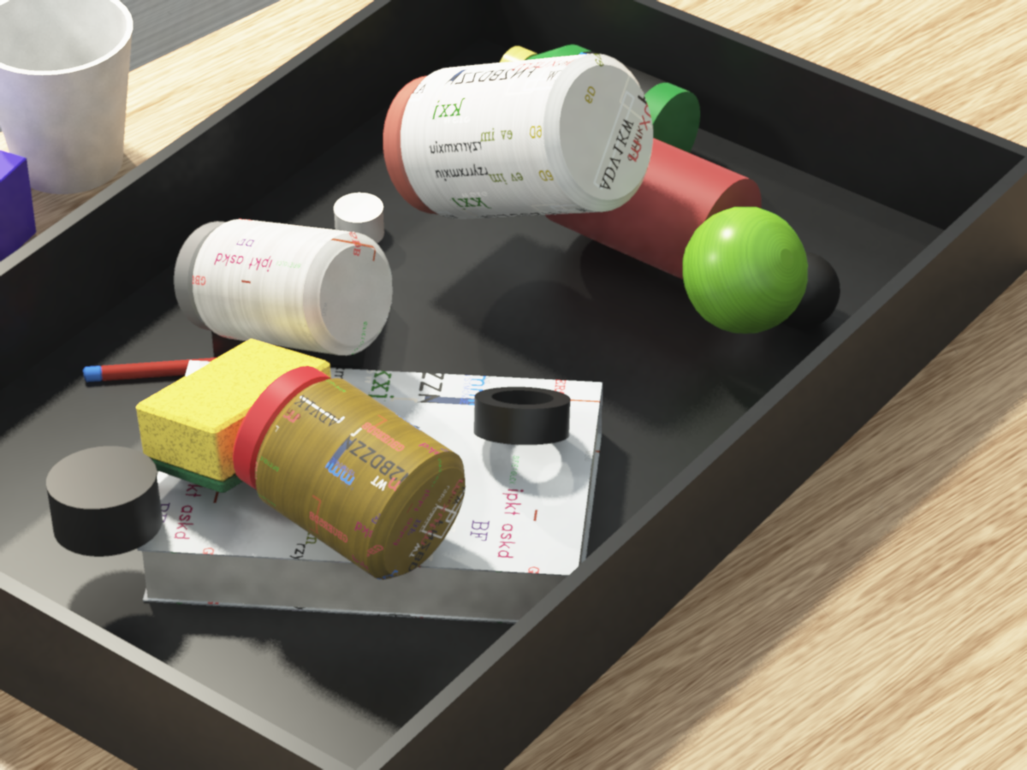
Operator: depth of the jar located at x=350, y=471
Answer in metres. Number only.
Robot: 1.62
Operator: Say the depth of the spot at x=1016, y=255. Answer in metres. Number only.
Robot: 1.89
Operator: What depth would a depth sensor at the camera report for the cap located at x=104, y=500 in metres? Number only.
Robot: 1.66
Operator: How far off is the spot at x=780, y=345 from whoever took this picture in metres? Number only.
Robot: 1.86
